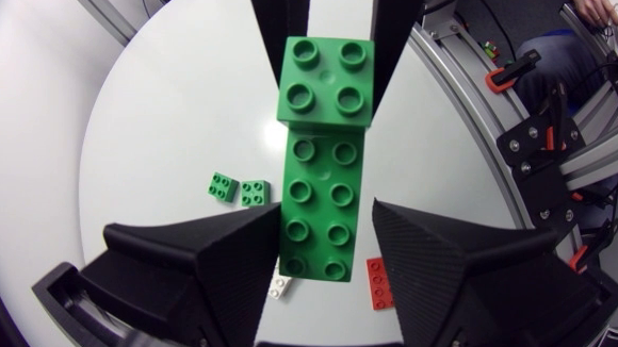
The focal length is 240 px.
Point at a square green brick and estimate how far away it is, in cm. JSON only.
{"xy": [326, 75], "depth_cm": 8.2}
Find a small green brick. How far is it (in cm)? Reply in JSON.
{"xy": [225, 185], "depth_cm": 28.9}
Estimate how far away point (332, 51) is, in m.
0.08
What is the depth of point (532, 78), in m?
0.48
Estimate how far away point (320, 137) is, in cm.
9.5
